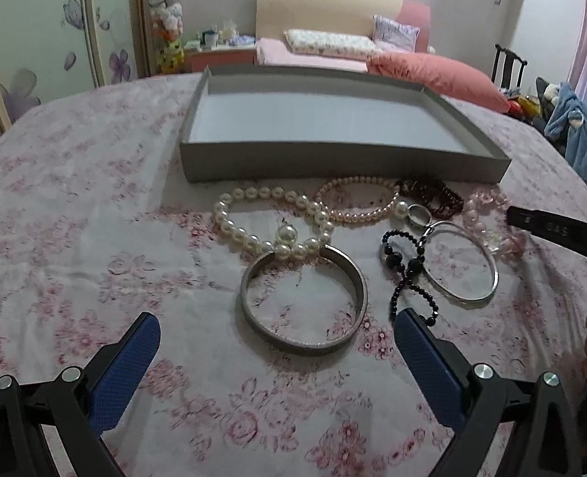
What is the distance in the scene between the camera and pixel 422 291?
0.147 m

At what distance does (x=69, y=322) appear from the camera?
0.116 m

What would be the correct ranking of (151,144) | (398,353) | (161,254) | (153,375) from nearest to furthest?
(153,375) < (398,353) < (161,254) < (151,144)

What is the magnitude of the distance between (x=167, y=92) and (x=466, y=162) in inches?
14.59

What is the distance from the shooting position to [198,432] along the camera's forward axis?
9.7cm

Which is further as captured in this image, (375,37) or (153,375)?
(375,37)

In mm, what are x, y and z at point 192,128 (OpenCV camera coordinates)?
(-87, -96, 220)

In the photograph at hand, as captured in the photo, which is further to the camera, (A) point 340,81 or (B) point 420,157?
(A) point 340,81

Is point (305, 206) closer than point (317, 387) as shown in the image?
No

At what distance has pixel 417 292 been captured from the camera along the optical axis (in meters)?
0.157

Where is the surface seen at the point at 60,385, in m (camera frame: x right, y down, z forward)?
(-0.063, 0.041, 0.049)

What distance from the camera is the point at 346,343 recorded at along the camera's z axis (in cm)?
13.3

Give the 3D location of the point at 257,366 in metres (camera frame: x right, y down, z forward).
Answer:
(-0.016, 0.060, 0.122)

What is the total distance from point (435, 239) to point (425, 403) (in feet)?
0.381

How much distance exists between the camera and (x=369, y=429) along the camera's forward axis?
0.345ft

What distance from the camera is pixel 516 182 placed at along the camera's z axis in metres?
0.269

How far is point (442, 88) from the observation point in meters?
1.028

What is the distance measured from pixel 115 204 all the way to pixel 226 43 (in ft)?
6.458

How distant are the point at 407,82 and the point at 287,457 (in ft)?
1.473

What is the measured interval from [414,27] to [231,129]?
2.422m

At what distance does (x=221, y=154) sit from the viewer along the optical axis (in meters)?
0.184

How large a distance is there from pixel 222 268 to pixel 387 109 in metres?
0.305

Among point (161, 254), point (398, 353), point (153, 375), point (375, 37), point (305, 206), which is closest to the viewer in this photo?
point (153, 375)
